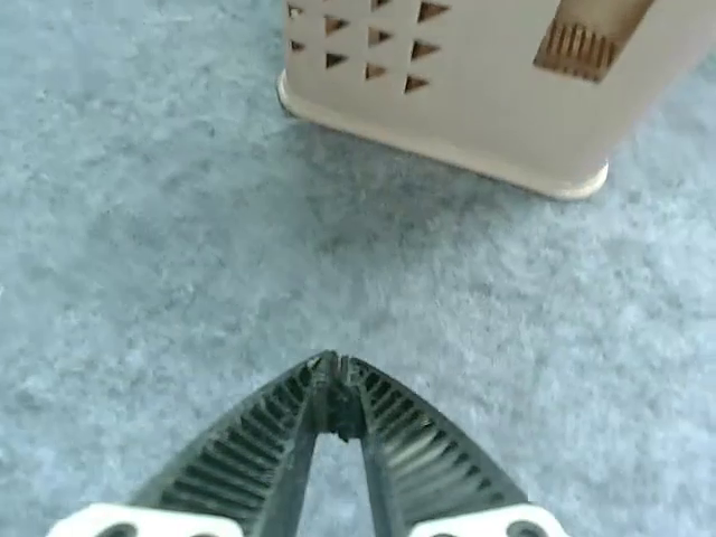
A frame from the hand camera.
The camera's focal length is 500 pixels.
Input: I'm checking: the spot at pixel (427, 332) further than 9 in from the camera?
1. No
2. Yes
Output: 1
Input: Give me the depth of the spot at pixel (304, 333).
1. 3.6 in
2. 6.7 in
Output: 2
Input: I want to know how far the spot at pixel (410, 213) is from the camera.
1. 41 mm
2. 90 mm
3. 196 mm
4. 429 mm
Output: 3
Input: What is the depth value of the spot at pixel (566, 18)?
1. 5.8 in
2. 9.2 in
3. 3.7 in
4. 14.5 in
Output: 1
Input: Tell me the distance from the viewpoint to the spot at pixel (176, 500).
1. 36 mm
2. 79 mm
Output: 2
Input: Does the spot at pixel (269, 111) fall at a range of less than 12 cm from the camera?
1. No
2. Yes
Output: 1
